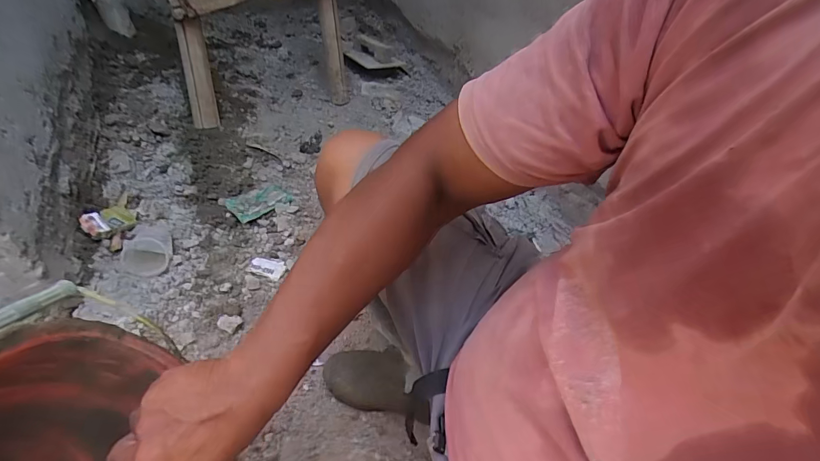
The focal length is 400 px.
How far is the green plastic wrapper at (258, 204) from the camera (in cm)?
105.0
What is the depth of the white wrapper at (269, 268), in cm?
92.0
